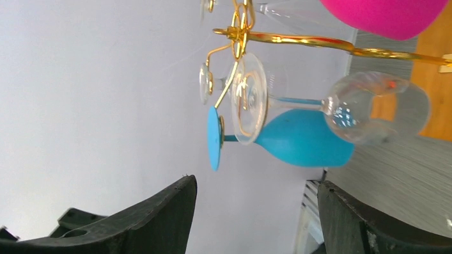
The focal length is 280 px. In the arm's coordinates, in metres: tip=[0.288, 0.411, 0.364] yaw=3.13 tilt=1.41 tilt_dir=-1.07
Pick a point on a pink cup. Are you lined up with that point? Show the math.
Pink cup: at (396, 19)
Going straight down, the gripper lands: right of the picture
Offset right in the picture ≈ -0.005 m
Offset up in the picture ≈ 0.128 m
Picture right, in the arm's axes = (cos(yaw), sin(yaw)) = (cos(3.13), sin(3.13)) = (-1.000, 0.012)
Picture up, in the arm's axes = (-sin(yaw), cos(yaw)) = (-0.012, -1.000)
Move = offset right * picture right + offset up * picture up = -0.005 * (-1.000, 0.012) + 0.128 * (-0.012, -1.000) = (0.003, -0.128) m
Goal = tip + move = (0.288, 0.411) + (0.003, -0.128) = (0.291, 0.283) m
Distance to move = sqrt(0.003^2 + (-0.128)^2) = 0.128 m
Lined up (within 0.02 m)? 0.128 >= 0.02, so no
